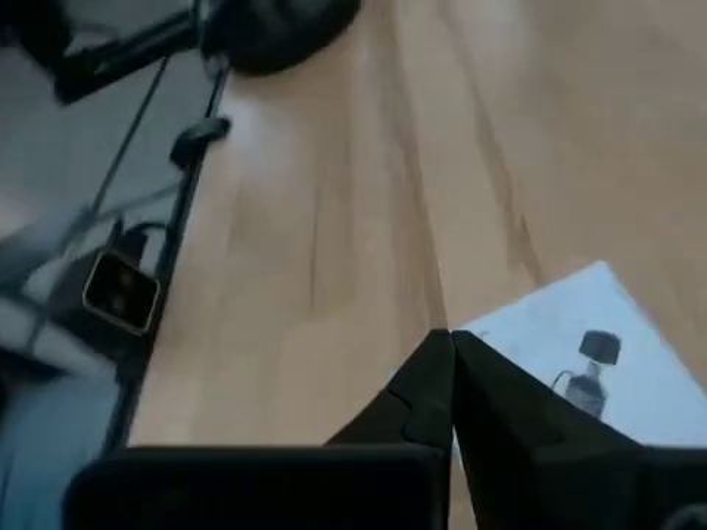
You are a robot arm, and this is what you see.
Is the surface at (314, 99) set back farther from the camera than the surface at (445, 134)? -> yep
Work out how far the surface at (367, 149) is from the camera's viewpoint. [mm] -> ~329 mm
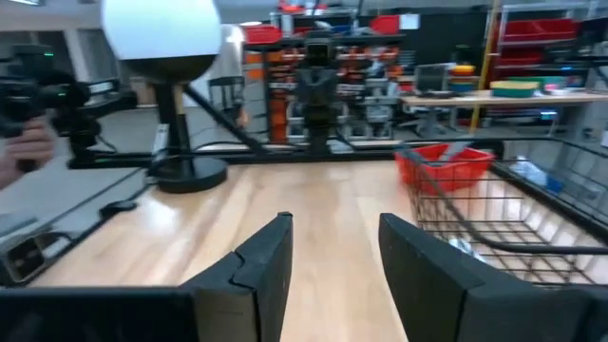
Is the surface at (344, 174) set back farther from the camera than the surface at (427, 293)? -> yep
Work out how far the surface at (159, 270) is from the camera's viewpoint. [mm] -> ~351 mm
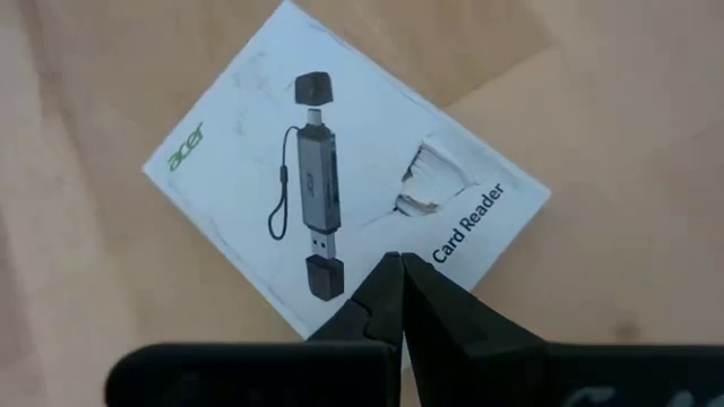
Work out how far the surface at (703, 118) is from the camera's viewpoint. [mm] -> ~114 mm
